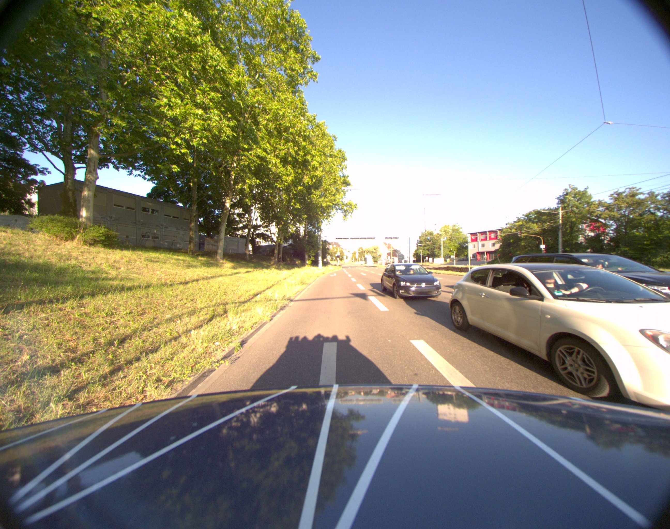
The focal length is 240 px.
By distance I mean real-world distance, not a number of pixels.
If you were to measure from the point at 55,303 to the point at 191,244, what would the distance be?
78.1 ft

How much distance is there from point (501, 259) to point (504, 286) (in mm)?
64829

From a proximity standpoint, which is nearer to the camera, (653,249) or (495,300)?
(495,300)

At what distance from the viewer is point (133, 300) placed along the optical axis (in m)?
6.71

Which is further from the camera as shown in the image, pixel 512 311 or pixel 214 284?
pixel 214 284

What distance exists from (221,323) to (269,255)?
42.4 metres

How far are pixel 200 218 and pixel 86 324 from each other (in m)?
31.0

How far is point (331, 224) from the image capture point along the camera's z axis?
99.3 feet

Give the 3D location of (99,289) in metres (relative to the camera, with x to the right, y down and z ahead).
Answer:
(-6.74, 0.63, 6.70)

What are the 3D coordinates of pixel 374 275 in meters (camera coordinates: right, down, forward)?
(4.16, 0.95, 25.64)

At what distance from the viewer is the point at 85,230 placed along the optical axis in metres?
10.9

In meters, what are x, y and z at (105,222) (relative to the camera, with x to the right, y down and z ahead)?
(-22.21, -4.28, 22.65)

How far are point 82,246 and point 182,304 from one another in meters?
7.32

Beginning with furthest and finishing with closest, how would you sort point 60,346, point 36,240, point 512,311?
point 36,240
point 60,346
point 512,311

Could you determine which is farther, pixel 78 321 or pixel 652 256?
pixel 652 256

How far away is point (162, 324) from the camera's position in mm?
5730

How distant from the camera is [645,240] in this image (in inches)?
1234

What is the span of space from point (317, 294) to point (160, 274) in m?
7.37

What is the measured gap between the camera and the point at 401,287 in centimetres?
901

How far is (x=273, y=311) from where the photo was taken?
773cm

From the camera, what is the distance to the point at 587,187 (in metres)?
41.0

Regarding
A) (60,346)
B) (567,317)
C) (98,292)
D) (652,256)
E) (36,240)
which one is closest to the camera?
(567,317)

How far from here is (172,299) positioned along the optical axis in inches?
303
